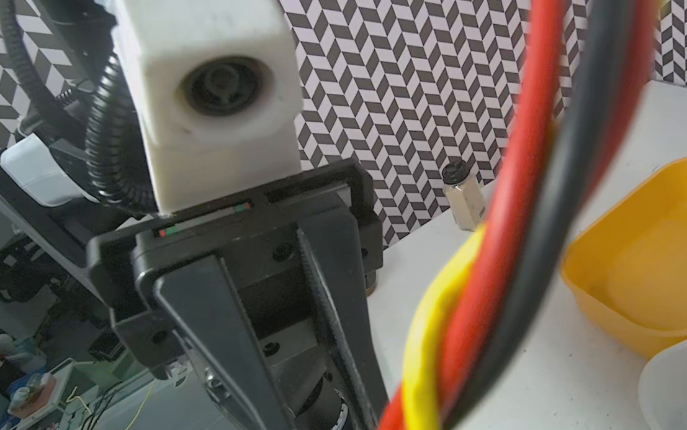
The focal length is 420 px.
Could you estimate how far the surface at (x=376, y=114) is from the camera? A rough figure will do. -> 28 in
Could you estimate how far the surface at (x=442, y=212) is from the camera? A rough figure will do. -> 31 in
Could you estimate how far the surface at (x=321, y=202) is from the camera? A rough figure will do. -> 6 in
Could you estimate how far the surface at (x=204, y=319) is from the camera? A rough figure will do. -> 5 in
